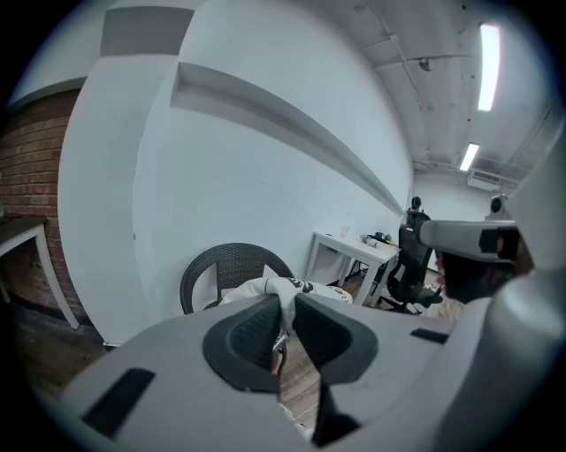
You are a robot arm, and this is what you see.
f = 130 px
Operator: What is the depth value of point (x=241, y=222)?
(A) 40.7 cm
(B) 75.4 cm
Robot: (B)
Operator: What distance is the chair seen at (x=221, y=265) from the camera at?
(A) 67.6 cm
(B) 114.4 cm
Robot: (A)
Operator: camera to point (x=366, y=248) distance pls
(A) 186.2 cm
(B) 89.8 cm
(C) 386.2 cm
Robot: (B)
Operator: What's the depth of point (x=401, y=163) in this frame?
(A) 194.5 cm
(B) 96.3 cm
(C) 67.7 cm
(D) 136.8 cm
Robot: (A)
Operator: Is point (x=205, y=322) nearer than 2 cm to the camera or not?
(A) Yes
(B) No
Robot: (B)
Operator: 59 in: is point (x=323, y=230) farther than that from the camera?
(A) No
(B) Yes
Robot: (A)
